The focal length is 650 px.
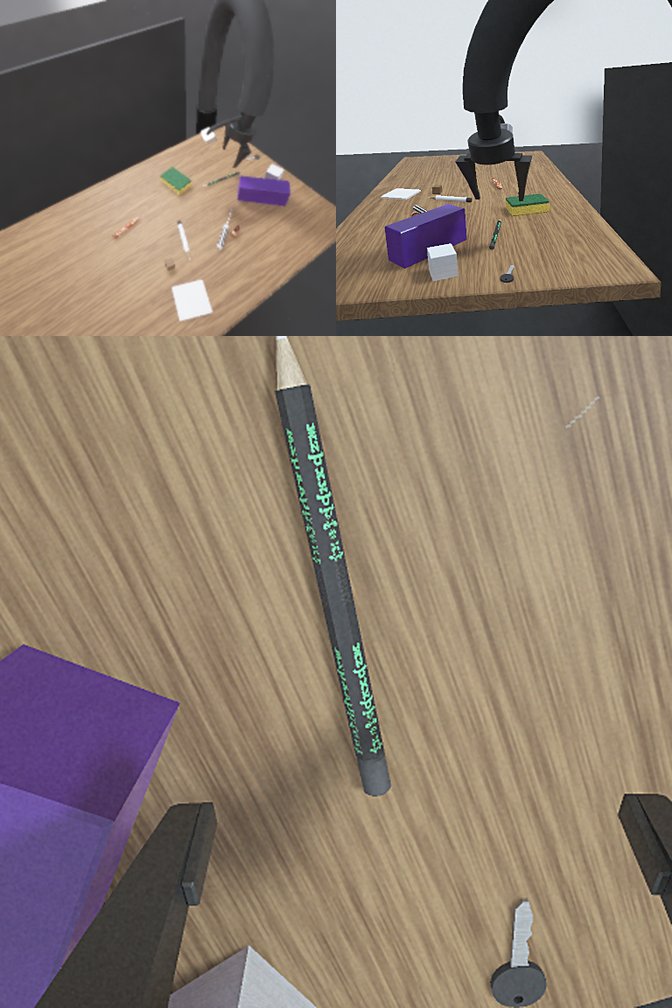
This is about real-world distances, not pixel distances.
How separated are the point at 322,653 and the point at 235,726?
0.04 meters

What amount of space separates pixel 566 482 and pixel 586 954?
7.07 inches

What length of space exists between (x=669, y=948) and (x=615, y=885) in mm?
41

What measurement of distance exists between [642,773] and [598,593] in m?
0.07

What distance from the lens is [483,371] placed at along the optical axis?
17.3 cm

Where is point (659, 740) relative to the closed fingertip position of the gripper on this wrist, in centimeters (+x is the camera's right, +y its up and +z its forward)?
(9.3, 0.3, 8.8)

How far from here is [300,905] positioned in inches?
9.48

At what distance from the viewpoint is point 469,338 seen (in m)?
0.17

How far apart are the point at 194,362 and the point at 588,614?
5.27 inches

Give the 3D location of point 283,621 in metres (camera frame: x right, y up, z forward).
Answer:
(-0.016, 0.015, 0.200)

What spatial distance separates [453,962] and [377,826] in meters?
0.07

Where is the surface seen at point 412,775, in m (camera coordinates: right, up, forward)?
(0.026, -0.035, 0.220)

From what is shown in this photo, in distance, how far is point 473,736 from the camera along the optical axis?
0.21m

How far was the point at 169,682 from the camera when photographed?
20.8 centimetres

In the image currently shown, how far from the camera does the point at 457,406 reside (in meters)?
0.18

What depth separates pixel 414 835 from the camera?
0.23 m

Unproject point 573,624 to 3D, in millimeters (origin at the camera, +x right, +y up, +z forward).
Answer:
(74, 15, 199)

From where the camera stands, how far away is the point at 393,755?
0.713 feet

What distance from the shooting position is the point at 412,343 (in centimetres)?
17.1
